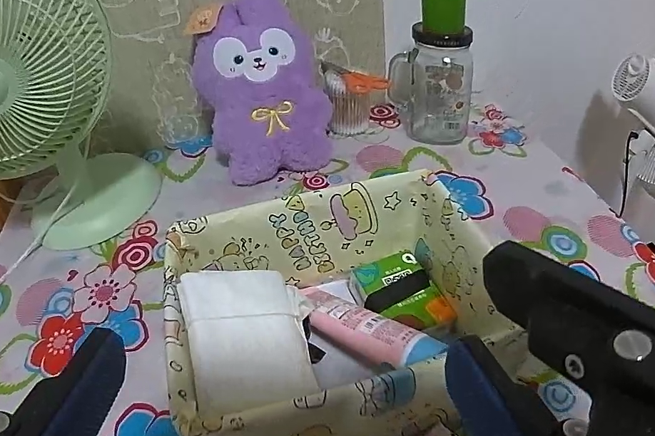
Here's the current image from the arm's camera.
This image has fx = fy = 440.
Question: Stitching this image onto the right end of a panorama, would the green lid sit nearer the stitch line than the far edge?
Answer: no

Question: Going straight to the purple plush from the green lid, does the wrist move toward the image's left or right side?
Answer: left

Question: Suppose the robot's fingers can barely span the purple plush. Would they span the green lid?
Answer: yes

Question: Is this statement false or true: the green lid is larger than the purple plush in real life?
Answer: false

